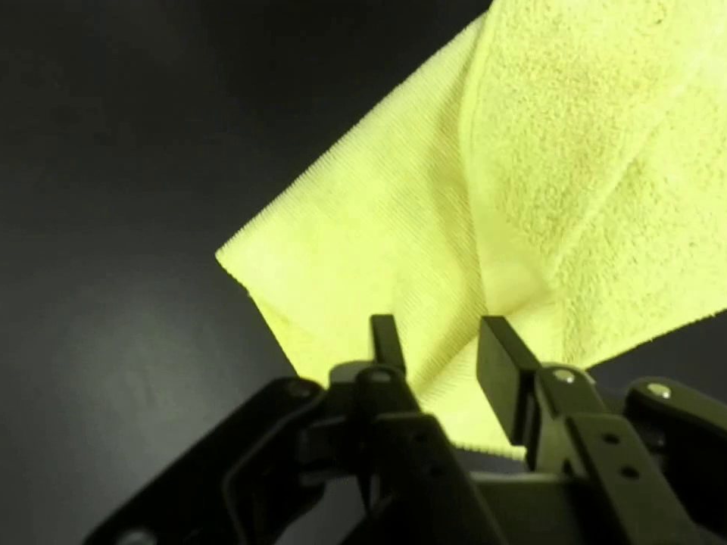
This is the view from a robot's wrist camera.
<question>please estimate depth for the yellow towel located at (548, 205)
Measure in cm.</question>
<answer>23.5 cm.</answer>
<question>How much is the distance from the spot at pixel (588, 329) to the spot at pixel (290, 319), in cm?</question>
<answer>13.2 cm.</answer>
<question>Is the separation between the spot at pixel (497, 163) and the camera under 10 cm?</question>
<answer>No.</answer>
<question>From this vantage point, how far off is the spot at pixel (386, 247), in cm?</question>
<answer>24.7 cm.</answer>
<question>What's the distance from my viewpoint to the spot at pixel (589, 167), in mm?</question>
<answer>230 mm.</answer>
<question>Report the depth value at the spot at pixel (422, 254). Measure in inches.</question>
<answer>9.7 in.</answer>
